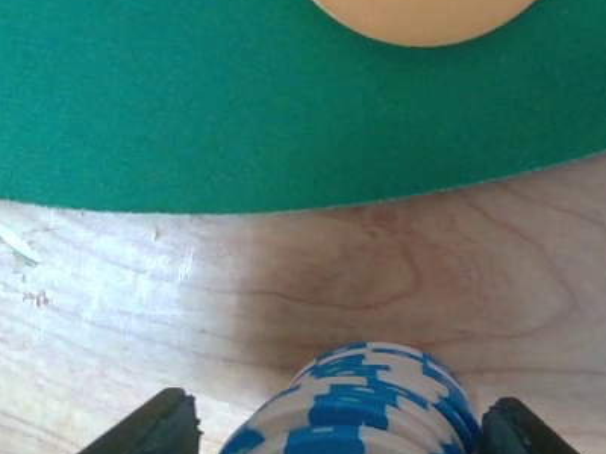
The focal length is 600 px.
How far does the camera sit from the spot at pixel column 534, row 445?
7.2 cm
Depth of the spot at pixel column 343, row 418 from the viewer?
8.2 cm
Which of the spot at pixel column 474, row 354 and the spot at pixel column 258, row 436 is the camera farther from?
the spot at pixel column 474, row 354
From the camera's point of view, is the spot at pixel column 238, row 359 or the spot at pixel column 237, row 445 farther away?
the spot at pixel column 238, row 359
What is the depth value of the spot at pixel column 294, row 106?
10.0 cm
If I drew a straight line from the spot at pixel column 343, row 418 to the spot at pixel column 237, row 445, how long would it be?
1.5 cm
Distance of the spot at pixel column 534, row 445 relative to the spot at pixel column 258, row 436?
3.6 cm
